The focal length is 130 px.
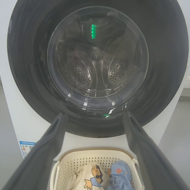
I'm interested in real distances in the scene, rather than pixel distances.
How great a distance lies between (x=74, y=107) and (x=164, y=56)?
1.021ft

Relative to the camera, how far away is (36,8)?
1.019ft

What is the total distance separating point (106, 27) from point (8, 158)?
0.69 m

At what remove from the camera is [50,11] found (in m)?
0.32

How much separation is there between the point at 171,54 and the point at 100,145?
0.41 meters

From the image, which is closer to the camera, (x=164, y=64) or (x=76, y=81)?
(x=164, y=64)

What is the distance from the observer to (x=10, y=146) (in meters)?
0.65

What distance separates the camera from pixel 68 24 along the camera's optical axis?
355mm

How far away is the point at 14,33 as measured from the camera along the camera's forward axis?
331 millimetres

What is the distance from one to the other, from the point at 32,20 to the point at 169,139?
91.8 cm

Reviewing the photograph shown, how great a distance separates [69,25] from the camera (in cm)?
35.7

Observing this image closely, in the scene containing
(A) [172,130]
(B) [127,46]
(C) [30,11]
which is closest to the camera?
(C) [30,11]

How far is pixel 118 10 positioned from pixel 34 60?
0.26 meters

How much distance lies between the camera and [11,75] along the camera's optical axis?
0.40 m

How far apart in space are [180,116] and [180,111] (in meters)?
0.11

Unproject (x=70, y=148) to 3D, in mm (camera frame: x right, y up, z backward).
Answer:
(-102, -224, -535)

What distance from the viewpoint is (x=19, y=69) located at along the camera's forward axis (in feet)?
1.22

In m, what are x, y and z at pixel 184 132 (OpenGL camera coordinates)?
(0.633, -0.265, -0.875)

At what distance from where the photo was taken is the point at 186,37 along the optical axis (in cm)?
31.5

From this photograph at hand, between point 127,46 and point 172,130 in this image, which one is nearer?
point 127,46

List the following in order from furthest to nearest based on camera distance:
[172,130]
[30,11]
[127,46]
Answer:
[172,130], [127,46], [30,11]

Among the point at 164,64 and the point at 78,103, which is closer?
the point at 164,64

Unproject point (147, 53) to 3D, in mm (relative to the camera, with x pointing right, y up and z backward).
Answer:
(147, 115, -366)
